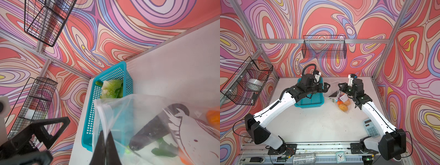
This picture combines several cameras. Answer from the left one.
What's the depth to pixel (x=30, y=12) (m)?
0.436 m
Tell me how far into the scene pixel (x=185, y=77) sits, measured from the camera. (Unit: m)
0.321 m
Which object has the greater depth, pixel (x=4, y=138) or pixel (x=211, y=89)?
pixel (x=211, y=89)
